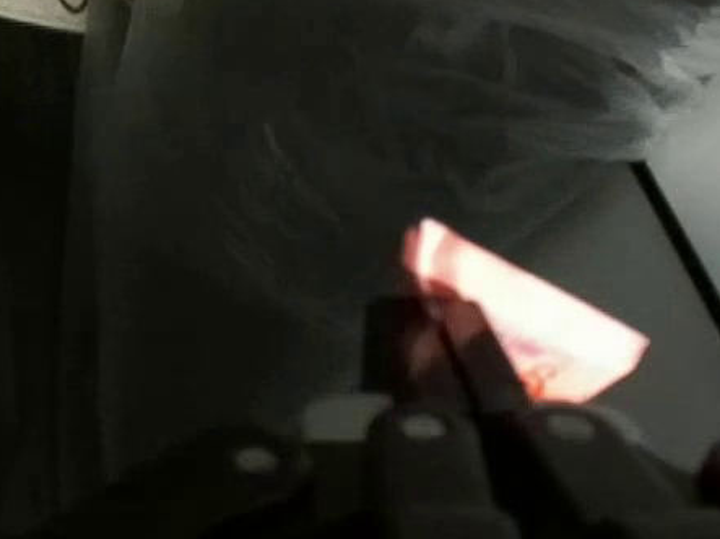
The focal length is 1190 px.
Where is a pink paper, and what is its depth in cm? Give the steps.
Pixel: (558, 322)
Opposite edges: (403, 267), (617, 382)
Apparent size = √((617 − 403)² + (382 − 267)²) = 243 px
True size ≈ 3.5 cm
Depth = focal length × true size ÷ apparent size = 1190 × 3.5 ÷ 243 = 17.1 cm
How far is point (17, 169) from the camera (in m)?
0.51
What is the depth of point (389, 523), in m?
0.10
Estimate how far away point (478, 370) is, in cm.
14.7
